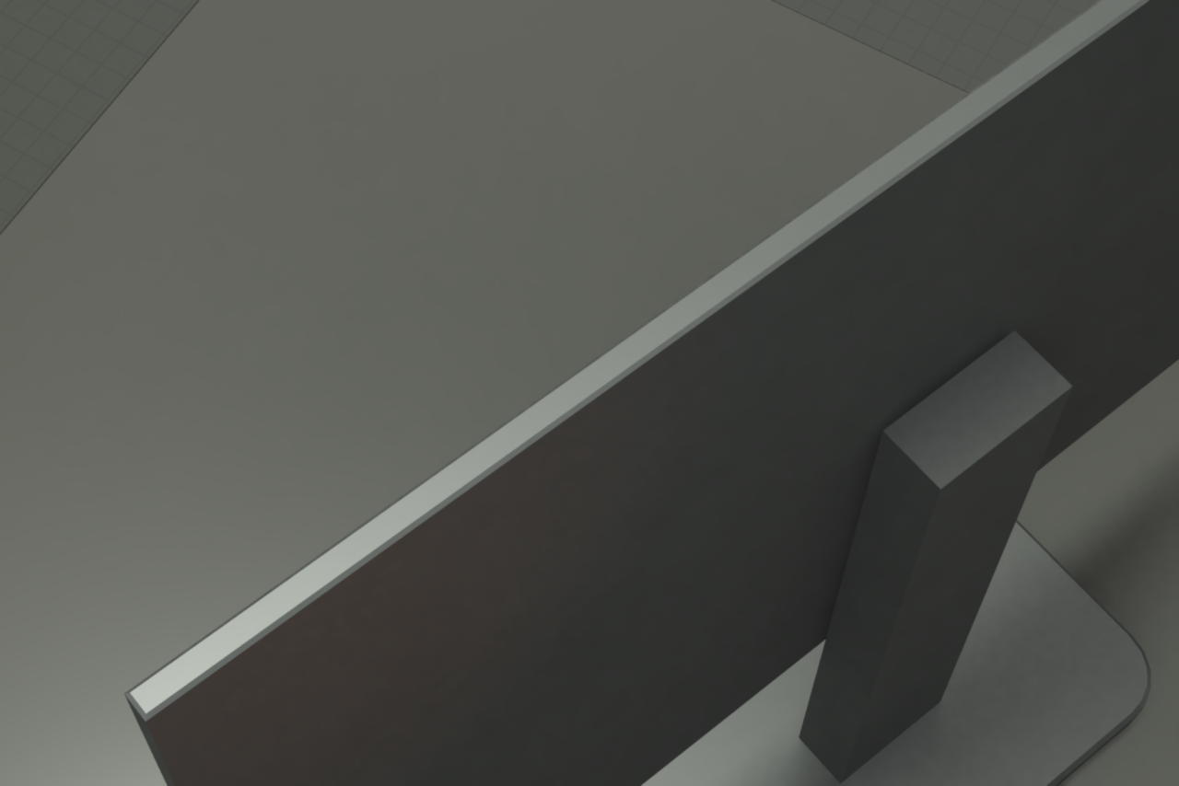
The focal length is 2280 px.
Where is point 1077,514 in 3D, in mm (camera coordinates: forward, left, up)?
(980, -209, -52)

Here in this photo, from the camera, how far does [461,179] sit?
105.8 cm

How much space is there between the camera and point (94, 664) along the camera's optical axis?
942mm

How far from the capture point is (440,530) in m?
0.510

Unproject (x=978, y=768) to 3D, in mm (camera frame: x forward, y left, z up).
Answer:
(915, -156, -151)

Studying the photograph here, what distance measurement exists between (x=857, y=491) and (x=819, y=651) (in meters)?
0.233

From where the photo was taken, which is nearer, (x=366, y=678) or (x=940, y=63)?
(x=366, y=678)

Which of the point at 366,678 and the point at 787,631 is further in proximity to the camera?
the point at 787,631

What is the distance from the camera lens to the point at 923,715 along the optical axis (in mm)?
925

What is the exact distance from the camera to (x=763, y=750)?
91.8 centimetres

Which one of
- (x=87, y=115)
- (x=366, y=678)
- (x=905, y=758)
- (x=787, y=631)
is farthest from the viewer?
(x=87, y=115)

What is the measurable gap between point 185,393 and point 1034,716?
0.389 metres

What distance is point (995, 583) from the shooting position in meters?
0.953

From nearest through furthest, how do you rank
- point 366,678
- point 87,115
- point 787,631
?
point 366,678, point 787,631, point 87,115

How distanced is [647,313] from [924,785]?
0.248 meters

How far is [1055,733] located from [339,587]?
0.501 meters

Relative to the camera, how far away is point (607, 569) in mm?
608

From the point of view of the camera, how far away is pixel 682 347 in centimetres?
52.8

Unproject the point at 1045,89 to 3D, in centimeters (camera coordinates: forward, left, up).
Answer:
(56.6, -11.3, 7.5)

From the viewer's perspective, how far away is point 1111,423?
3.285 ft

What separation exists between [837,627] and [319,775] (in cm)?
28.4

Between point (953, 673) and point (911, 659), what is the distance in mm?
114

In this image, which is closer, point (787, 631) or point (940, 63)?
point (787, 631)
